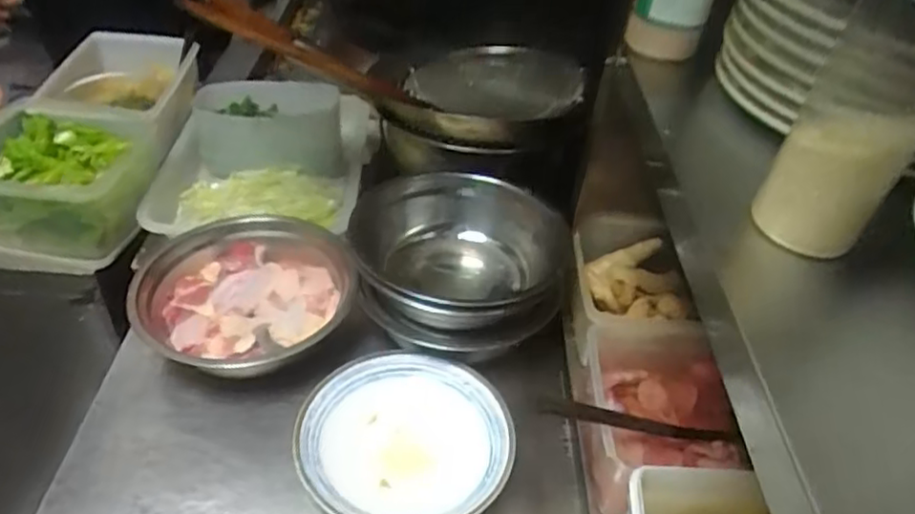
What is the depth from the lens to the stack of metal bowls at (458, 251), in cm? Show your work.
Opposite edges: (347, 237), (570, 237)
Physical size across the view: about 24.9 cm
Size in pixels = 570 - 347 = 223 px
Focal length: about 670 px
Depth = focal length * physical size / size in pixels = 670 * 24.9 / 223 = 74.8 cm
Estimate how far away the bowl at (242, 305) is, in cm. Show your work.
Opposite edges: (127, 295), (354, 295)
Physical size across the view: about 25.2 cm
Size in pixels = 354 - 127 = 227 px
Depth = focal length * physical size / size in pixels = 670 * 25.2 / 227 = 74.4 cm
